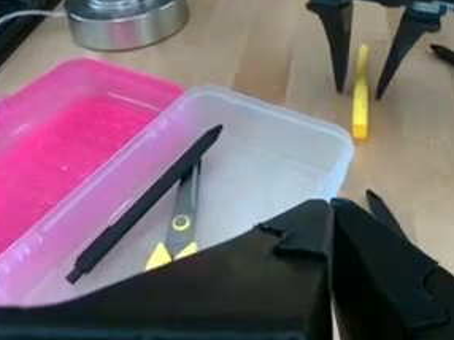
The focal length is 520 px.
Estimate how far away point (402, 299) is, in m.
0.07
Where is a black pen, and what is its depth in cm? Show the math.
Location: (188, 161)
Edges: (67, 280), (221, 126)
Size in pixels = √((221 - 67)² + (280 - 126)²) = 218 px
Actual size ≈ 14.7 cm
Distance from the camera = focal length × actual size / size in pixels = 520 × 14.7 / 218 = 35.1 cm
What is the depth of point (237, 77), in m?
0.47
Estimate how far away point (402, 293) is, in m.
0.07
